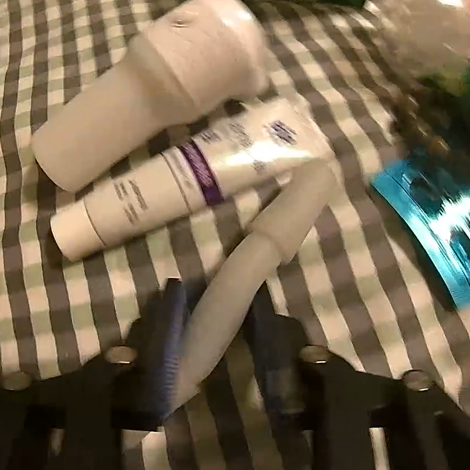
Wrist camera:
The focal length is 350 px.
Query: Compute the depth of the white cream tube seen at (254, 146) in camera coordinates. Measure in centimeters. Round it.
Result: Its depth is about 13 cm.
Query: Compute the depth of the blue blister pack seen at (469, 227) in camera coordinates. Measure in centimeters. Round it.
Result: Its depth is about 11 cm.
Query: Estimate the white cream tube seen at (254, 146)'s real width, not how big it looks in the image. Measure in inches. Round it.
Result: roughly 1 in
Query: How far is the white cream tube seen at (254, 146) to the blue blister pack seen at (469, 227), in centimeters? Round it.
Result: About 10 cm.
